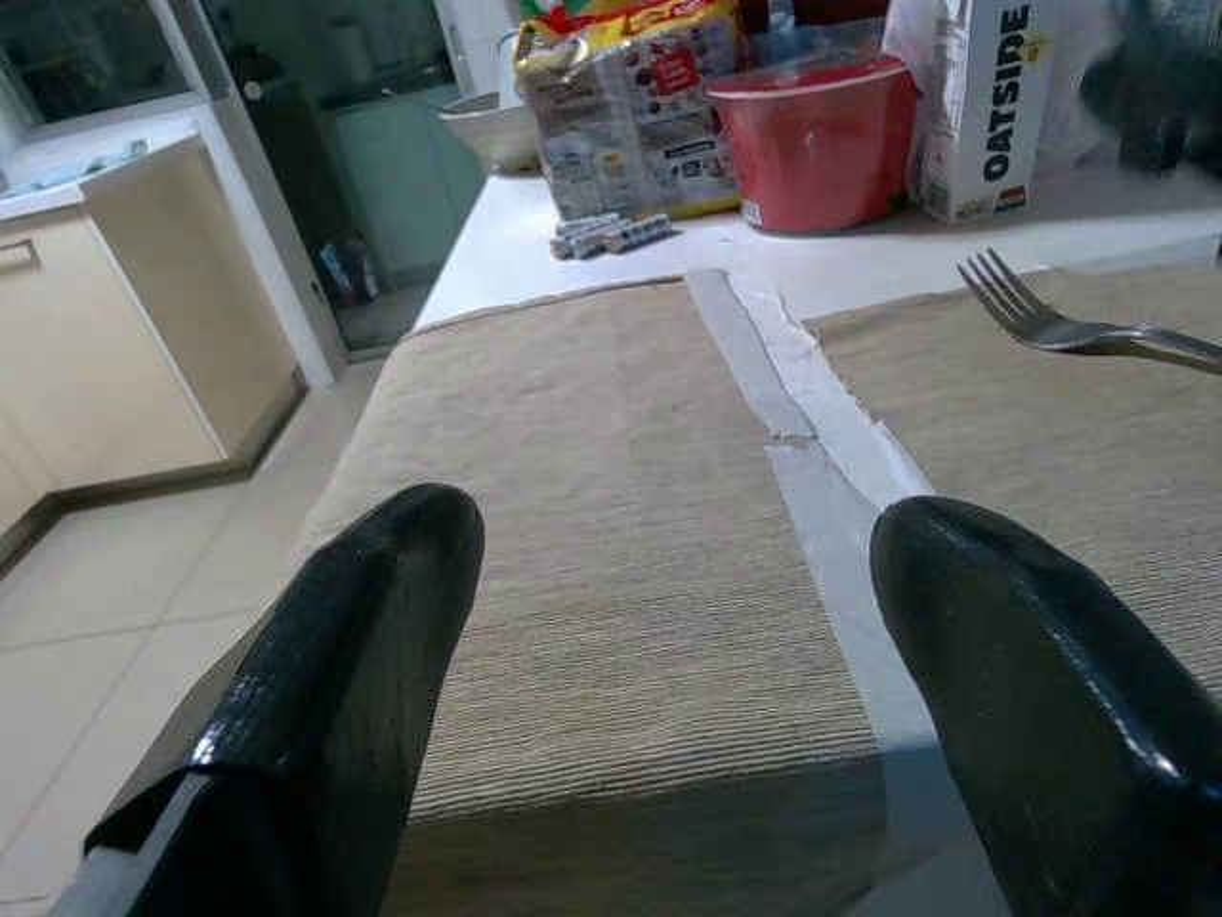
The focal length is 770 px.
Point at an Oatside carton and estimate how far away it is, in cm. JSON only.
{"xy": [988, 106], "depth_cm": 38.9}
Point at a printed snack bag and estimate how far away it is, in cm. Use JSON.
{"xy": [623, 113], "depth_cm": 50.4}
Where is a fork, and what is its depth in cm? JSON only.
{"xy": [1081, 325], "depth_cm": 30.2}
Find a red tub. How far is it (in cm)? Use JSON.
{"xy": [823, 144], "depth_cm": 42.4}
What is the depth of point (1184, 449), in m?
0.230
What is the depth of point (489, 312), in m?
0.444
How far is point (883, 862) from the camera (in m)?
0.194
